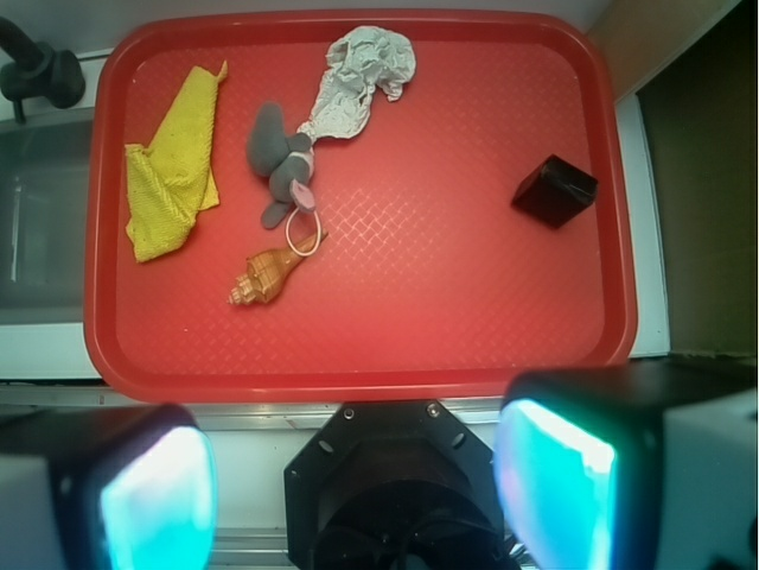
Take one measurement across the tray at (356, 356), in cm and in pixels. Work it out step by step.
True size ≈ 42.4 cm
Opposite edges: (89, 206), (625, 206)
Apparent size = 625 - 89 = 536 px
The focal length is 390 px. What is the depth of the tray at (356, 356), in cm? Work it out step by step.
Distance = focal length · true size / apparent size = 390 · 42.4 / 536 = 30.9 cm
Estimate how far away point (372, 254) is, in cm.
30.8
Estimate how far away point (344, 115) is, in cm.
31.1
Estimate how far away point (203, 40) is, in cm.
31.8
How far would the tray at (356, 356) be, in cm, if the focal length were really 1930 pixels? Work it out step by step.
Distance = focal length · true size / apparent size = 1930 · 42.4 / 536 = 152.7 cm
